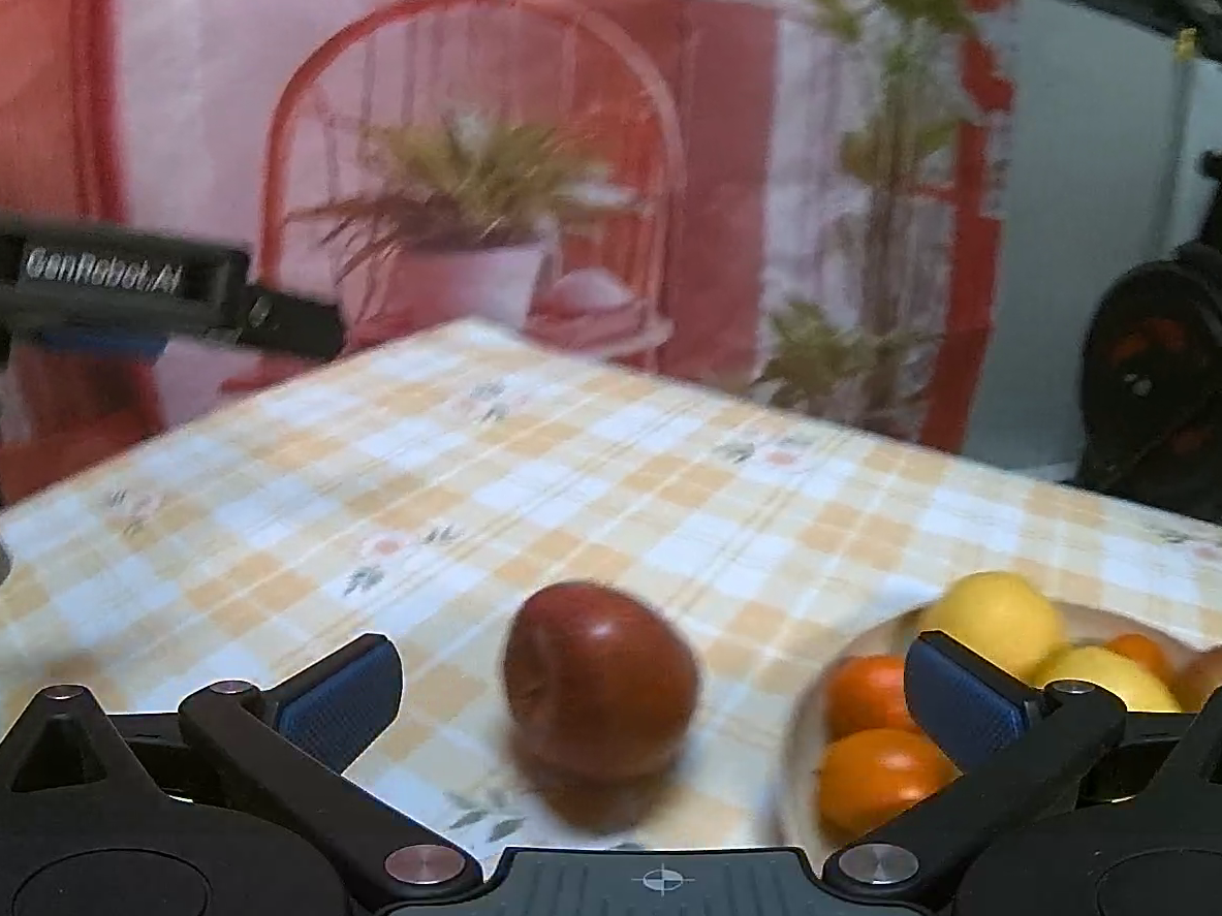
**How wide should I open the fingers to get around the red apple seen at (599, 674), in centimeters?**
5.9 centimeters

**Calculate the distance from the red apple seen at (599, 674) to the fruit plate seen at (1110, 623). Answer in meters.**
0.204 meters

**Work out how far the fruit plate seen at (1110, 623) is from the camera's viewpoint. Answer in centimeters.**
26.3 centimeters

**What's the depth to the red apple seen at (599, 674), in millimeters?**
213 millimeters

